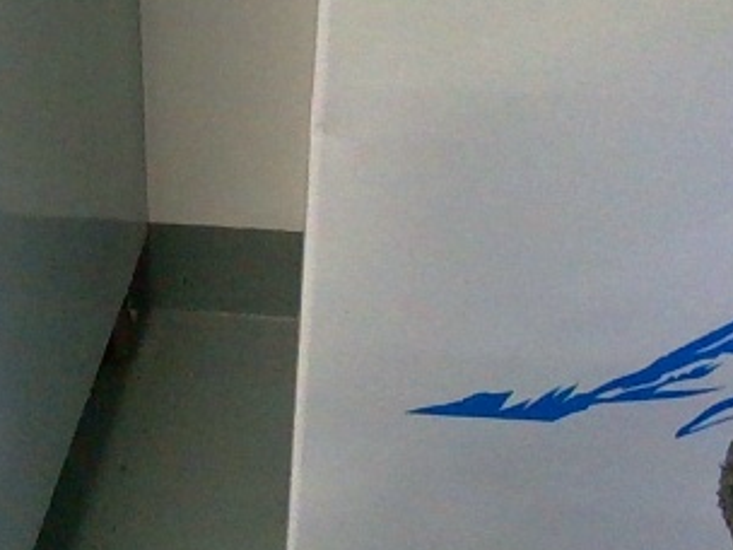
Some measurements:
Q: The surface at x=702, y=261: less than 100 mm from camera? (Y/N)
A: N
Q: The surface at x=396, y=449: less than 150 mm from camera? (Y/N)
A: N
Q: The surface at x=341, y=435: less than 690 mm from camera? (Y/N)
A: Y
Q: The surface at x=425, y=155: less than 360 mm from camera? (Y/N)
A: Y
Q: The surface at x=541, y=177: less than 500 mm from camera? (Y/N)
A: Y
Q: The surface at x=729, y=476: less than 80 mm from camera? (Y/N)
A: N
